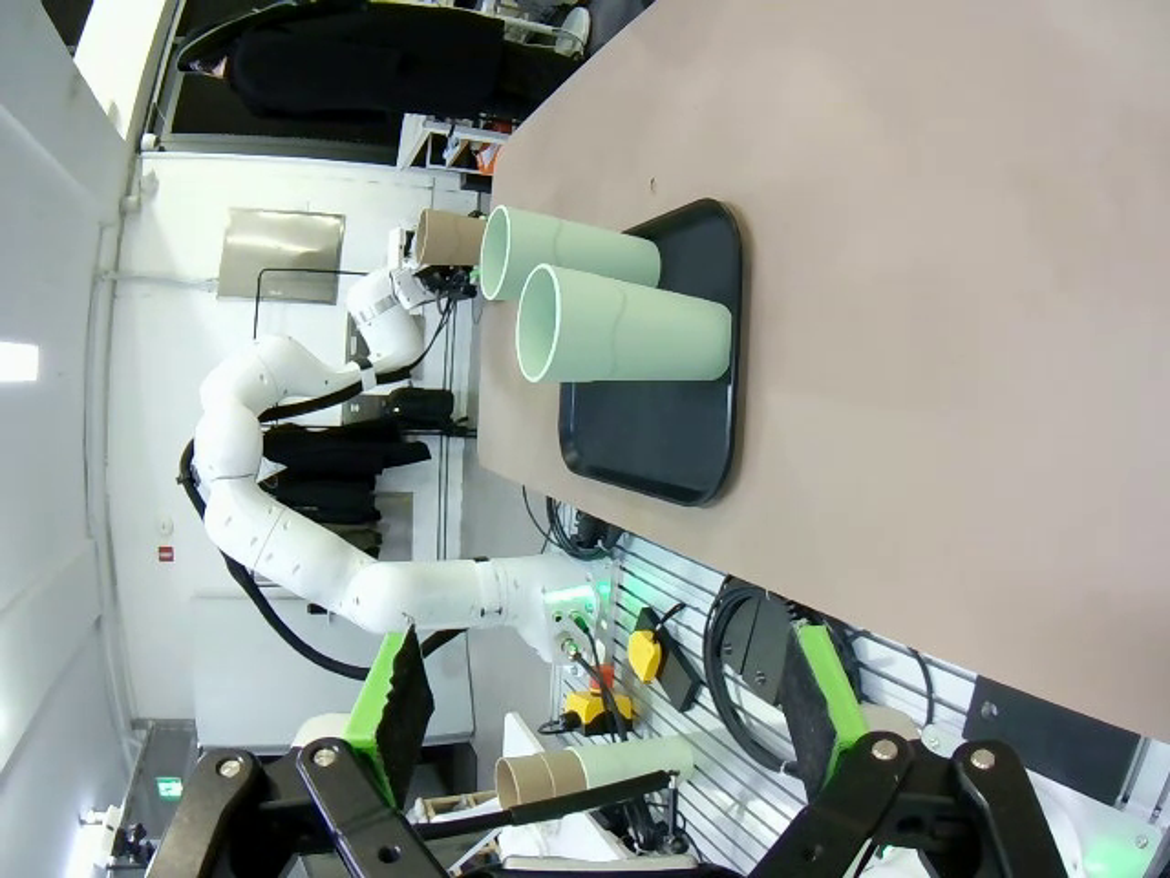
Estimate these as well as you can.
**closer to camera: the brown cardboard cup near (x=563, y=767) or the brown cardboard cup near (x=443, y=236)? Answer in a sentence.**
The nearer one is the brown cardboard cup near (x=563, y=767).

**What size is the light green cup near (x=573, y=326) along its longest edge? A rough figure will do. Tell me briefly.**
Probably 17 centimetres.

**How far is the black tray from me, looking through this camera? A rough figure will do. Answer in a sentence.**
The black tray sits about 60 centimetres away.

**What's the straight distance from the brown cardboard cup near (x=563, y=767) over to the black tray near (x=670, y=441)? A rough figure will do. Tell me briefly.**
Around 42 centimetres.

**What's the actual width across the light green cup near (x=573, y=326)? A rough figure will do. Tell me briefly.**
7 centimetres, roughly.

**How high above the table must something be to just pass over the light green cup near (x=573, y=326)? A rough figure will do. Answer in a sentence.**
Its top is 16 centimetres up.

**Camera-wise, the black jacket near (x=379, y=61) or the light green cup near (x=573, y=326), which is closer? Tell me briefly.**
The light green cup, by the look of it.

